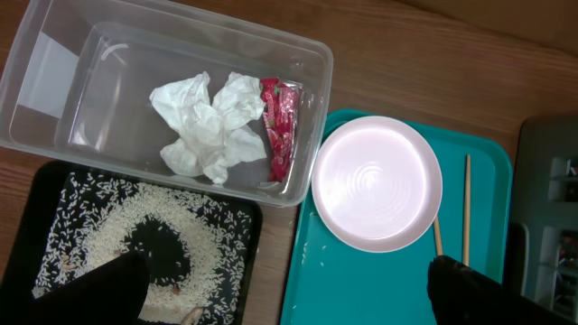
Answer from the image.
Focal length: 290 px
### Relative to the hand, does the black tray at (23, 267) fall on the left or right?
left

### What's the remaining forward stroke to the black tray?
18.9 cm

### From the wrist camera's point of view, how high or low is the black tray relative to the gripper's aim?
down by 19.5 cm

